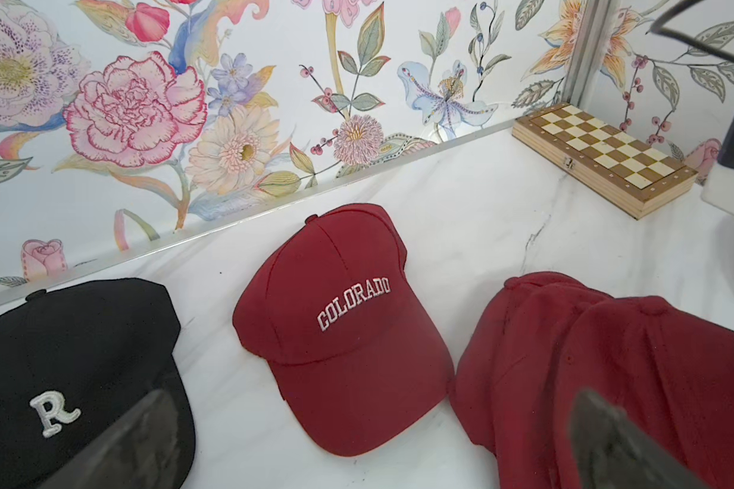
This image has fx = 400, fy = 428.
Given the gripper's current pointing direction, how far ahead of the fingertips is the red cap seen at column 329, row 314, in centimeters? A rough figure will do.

22 cm

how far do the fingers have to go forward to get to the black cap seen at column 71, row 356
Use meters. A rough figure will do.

0.17 m

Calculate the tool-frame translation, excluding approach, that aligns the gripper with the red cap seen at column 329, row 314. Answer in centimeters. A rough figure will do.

4 cm to the left, 17 cm down

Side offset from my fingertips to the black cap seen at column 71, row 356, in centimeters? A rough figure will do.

25 cm to the left

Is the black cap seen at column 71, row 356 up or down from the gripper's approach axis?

down

